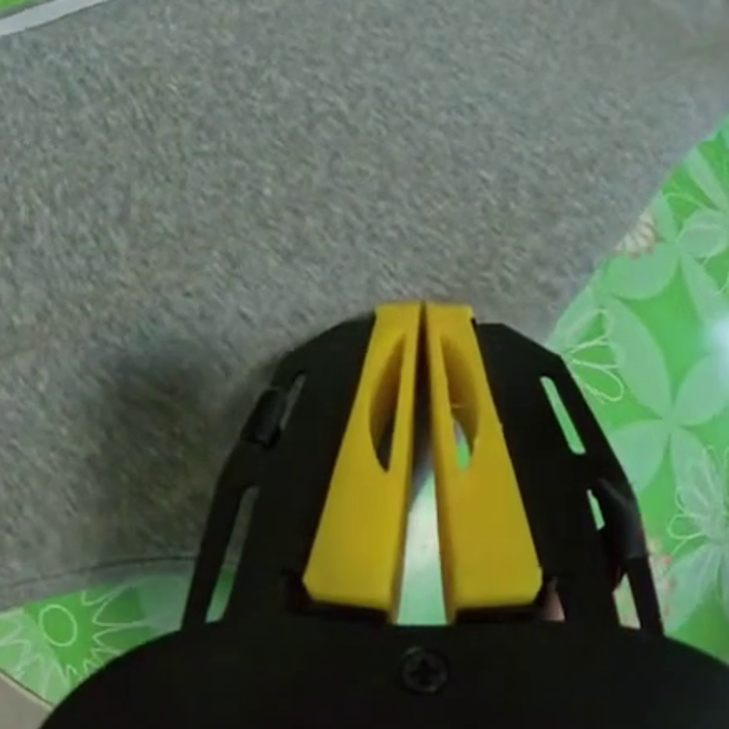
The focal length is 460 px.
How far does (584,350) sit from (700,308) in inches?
3.85

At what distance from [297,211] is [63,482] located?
0.148 metres

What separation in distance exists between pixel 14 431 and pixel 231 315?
0.102m

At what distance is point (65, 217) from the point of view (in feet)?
0.591

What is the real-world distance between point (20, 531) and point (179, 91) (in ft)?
0.707

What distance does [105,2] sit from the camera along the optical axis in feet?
0.719

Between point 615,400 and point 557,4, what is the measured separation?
310 mm

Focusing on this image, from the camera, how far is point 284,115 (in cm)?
20.9

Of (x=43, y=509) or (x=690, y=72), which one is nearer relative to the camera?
(x=43, y=509)

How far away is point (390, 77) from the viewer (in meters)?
0.225

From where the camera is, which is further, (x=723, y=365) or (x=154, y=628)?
(x=723, y=365)

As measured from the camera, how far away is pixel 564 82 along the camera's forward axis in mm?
247

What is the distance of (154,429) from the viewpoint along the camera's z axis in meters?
0.168

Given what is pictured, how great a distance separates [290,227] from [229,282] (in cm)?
3.6

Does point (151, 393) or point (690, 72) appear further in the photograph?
point (690, 72)

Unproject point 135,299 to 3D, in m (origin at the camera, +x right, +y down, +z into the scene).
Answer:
(-0.094, -0.025, 0.178)

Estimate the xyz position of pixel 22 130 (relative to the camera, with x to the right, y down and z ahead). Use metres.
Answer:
(-0.183, -0.115, 0.186)

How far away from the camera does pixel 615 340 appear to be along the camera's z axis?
8.37 inches

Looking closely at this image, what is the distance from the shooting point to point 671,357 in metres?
0.218

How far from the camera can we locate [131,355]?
0.172 meters

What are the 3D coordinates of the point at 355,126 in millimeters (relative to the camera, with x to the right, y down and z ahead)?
(-6, -118, 213)
